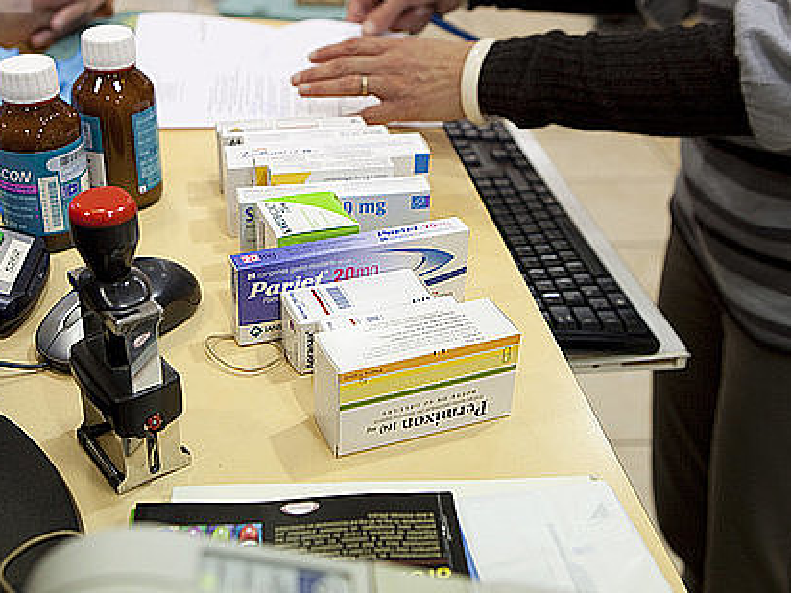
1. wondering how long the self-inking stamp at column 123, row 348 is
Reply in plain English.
The maximum extent of the self-inking stamp at column 123, row 348 is roughly 15.4cm.
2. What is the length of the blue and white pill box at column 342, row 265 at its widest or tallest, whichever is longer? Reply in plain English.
The length of the blue and white pill box at column 342, row 265 is about 14.8cm.
